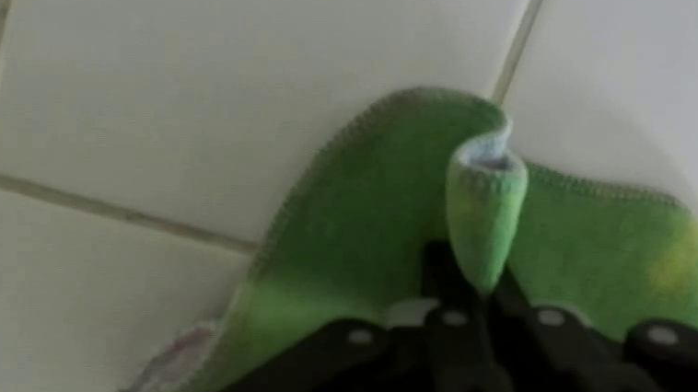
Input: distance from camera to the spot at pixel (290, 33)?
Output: 0.155m
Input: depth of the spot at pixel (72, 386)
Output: 0.165m
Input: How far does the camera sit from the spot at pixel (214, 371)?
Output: 0.159m
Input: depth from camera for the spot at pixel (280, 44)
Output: 0.155m
